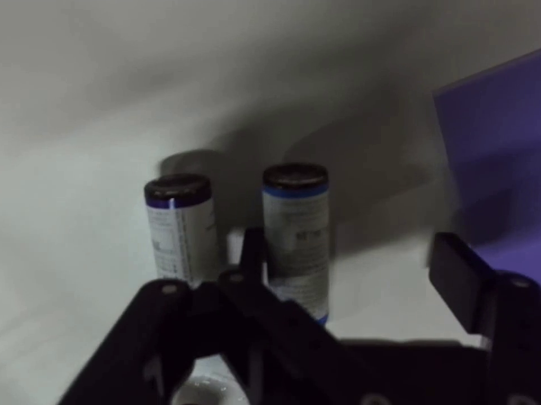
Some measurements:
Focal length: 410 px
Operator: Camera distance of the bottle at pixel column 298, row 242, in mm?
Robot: about 143 millimetres
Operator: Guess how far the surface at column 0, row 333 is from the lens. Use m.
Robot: about 0.186 metres
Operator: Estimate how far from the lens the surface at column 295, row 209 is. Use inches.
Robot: about 5.4 inches
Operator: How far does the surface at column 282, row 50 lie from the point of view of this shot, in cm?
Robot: about 14.7 centimetres
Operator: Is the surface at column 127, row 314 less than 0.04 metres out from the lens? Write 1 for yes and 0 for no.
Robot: 0
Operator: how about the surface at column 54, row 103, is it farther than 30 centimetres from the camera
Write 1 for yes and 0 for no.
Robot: 0
